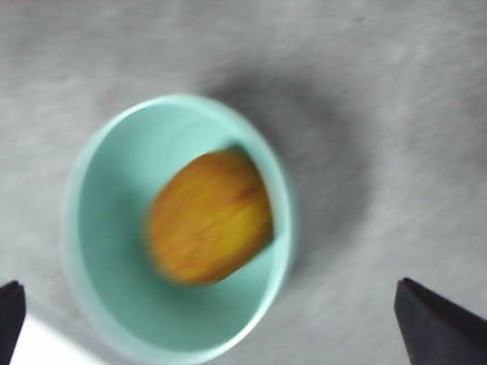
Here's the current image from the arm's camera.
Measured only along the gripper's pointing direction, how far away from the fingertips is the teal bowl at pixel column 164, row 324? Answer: 104 millimetres.
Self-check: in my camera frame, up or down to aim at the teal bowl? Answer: Down.
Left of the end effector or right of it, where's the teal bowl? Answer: Left.
